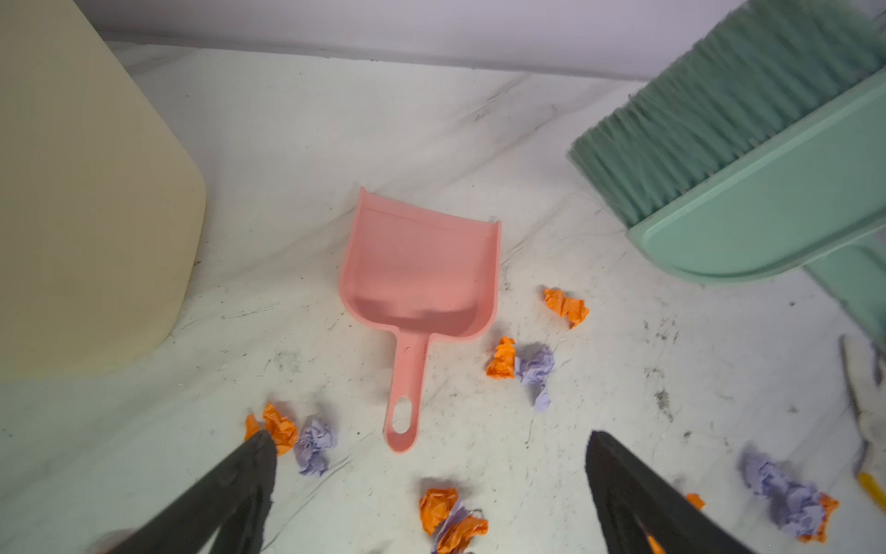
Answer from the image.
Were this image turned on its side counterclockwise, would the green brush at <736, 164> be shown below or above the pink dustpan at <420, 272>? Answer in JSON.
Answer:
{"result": "above"}
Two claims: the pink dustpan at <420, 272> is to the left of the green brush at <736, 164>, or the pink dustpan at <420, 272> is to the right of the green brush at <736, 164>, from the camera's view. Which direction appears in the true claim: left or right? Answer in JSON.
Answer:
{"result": "left"}
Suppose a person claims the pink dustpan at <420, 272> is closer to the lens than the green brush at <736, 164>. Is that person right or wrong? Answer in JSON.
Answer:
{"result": "wrong"}
